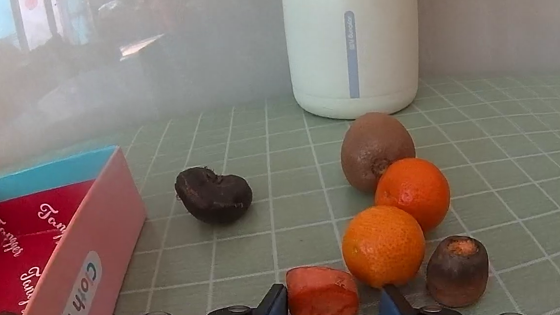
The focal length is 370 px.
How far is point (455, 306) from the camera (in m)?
0.157
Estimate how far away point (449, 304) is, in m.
0.157
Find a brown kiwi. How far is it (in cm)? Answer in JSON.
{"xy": [376, 139], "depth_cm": 20.9}
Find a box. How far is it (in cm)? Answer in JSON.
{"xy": [39, 243], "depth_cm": 21.6}
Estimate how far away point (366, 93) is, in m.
0.306
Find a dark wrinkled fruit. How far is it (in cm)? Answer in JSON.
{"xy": [216, 199], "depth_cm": 20.6}
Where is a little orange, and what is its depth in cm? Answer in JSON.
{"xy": [414, 186], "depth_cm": 17.9}
